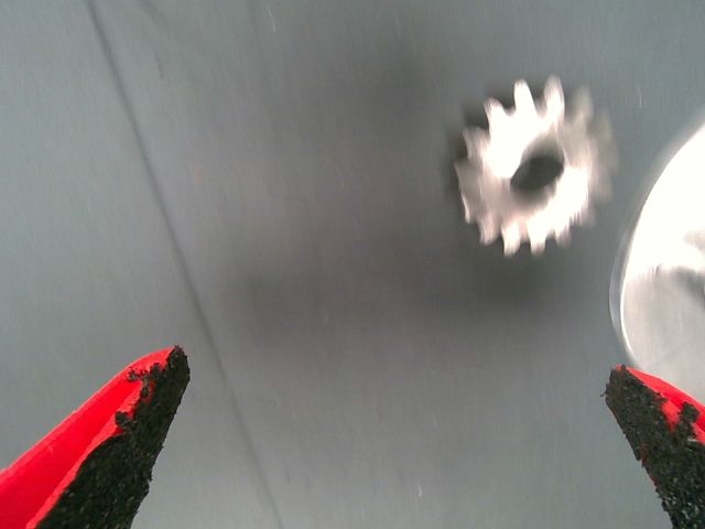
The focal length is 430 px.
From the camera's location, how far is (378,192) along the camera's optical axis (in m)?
0.136

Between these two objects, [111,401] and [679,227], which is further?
[679,227]

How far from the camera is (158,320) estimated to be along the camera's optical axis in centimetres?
15.1

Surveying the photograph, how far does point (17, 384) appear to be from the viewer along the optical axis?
161 mm

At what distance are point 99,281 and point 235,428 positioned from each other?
76 mm

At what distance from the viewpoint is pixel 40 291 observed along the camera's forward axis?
146mm

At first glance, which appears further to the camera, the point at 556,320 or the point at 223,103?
the point at 556,320

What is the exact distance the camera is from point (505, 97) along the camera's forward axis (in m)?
0.125

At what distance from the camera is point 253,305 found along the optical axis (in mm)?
150

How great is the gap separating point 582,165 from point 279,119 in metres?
0.094

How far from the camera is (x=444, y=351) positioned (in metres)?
0.160

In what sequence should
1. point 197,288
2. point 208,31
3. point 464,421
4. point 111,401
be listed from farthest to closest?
point 464,421 > point 197,288 > point 208,31 > point 111,401

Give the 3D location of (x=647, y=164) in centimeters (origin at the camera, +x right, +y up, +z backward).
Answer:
(9.1, 3.3, -13.4)

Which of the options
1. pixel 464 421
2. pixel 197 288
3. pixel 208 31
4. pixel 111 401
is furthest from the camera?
pixel 464 421

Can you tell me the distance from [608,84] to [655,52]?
15mm

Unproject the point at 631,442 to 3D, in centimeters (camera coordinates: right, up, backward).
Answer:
(5.6, -3.6, -8.7)

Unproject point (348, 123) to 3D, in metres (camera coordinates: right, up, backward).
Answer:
(-0.003, 0.043, -0.127)

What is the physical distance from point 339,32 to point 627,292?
12.3 centimetres

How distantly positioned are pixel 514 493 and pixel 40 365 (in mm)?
204

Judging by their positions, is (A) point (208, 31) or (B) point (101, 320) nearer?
(A) point (208, 31)

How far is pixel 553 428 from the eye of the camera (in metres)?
0.177

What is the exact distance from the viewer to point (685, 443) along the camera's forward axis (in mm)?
72

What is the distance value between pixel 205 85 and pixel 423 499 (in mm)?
186
